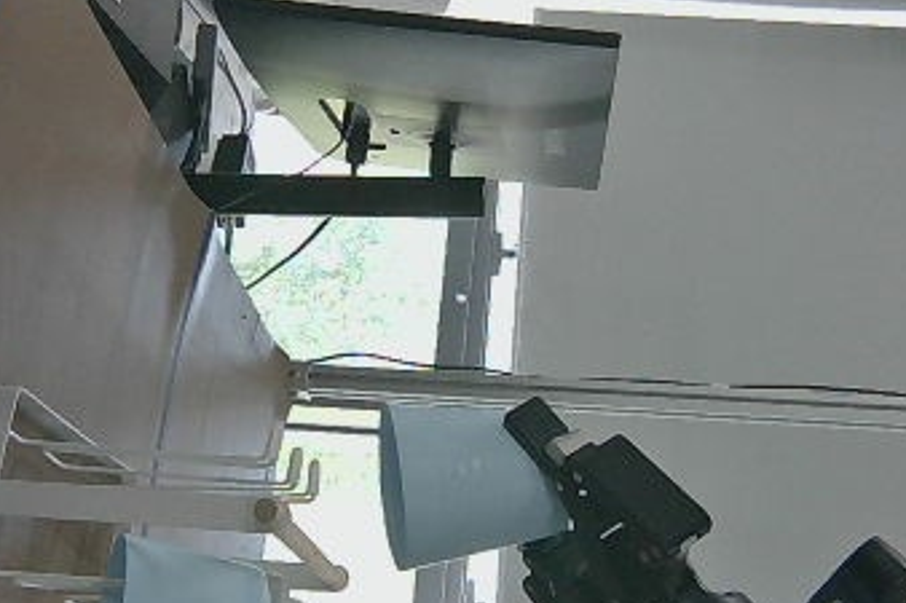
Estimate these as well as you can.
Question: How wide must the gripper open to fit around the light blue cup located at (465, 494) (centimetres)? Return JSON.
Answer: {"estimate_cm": 6.7}

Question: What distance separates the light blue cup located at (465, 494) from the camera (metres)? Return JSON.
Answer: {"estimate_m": 0.547}

